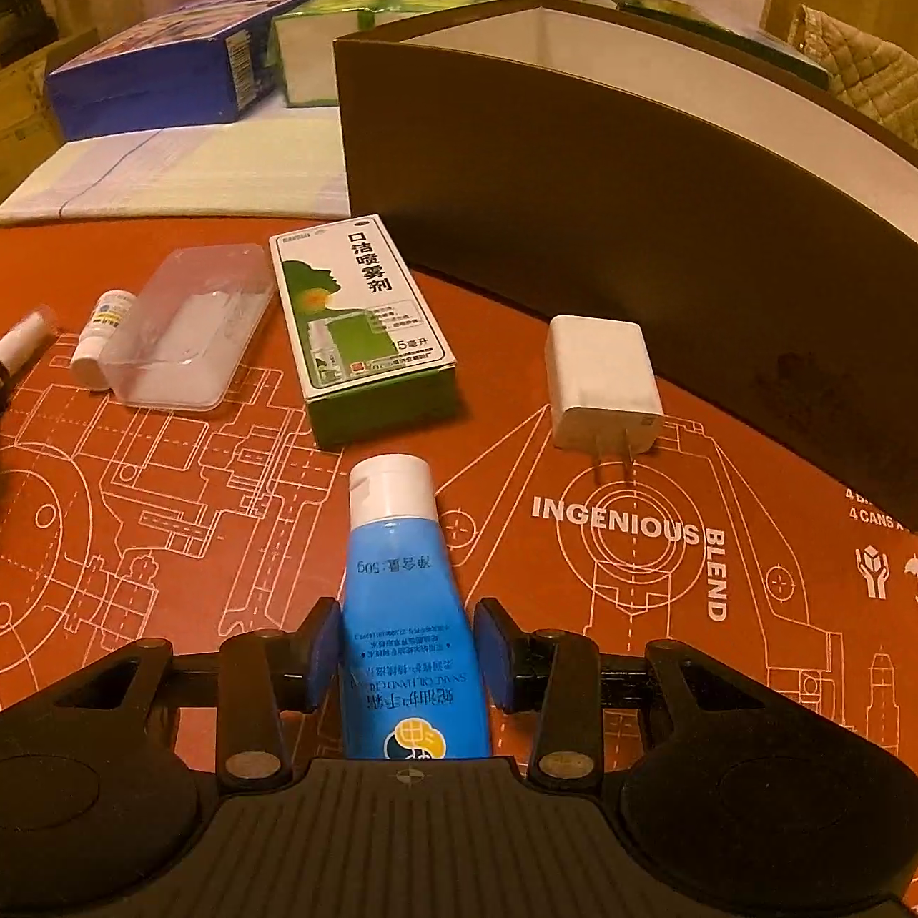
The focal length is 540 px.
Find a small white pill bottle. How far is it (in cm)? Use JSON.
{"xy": [110, 309], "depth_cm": 21.7}
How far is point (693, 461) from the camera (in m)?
0.198
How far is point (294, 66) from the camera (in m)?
0.347
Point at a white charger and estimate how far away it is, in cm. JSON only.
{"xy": [598, 370], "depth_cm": 19.1}
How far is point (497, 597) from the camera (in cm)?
17.4
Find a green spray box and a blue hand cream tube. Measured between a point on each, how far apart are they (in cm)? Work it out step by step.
Green spray box: pixel (368, 344), depth ≈ 19.1 cm
Blue hand cream tube: pixel (408, 674), depth ≈ 12.1 cm
Difference in the image plane ≈ 9.7 cm
Depth difference = 19.1 - 12.1 = 7.0 cm
Straight-line distance = √(difference in the image plane² + depth difference²) = √(9.7² + 7.0²) = 12.0 cm
